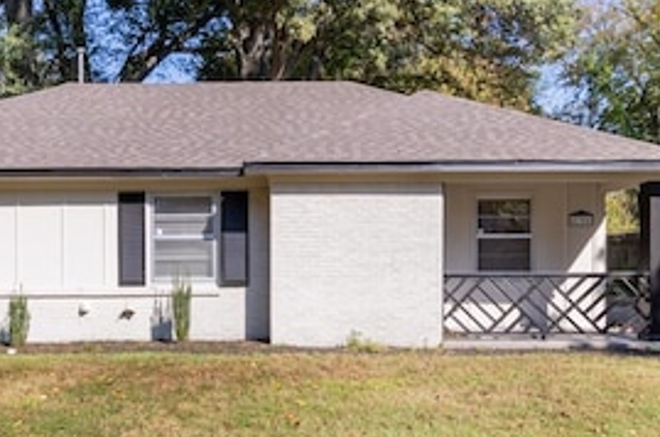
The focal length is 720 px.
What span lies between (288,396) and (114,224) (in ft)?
15.9

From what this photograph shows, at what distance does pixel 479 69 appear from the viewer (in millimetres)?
18970

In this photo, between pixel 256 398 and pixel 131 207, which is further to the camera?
pixel 131 207

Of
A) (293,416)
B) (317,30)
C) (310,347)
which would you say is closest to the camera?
(293,416)

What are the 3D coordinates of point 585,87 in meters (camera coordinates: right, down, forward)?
(9.45, -4.92, 29.04)

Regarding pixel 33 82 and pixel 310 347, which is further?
pixel 33 82

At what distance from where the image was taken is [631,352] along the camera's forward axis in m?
10.3

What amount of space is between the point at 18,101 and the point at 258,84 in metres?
4.71

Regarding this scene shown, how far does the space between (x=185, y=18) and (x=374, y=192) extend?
1391 cm

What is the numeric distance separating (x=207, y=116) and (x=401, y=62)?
6190 millimetres

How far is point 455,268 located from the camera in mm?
11931

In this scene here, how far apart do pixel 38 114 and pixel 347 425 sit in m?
9.00

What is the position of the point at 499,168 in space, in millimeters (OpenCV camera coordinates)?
(2254, -673, 10310)

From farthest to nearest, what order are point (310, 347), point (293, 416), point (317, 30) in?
point (317, 30), point (310, 347), point (293, 416)

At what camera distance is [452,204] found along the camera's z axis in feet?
39.3

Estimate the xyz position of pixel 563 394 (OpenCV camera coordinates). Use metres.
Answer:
(2.24, 1.74, 7.37)

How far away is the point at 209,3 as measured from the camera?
70.3 feet

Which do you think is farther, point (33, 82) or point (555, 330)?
point (33, 82)

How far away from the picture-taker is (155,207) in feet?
35.2

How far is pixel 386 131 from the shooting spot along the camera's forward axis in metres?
11.6

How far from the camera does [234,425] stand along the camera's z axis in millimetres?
6097

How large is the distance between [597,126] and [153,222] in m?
22.5

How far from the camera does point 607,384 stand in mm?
7830
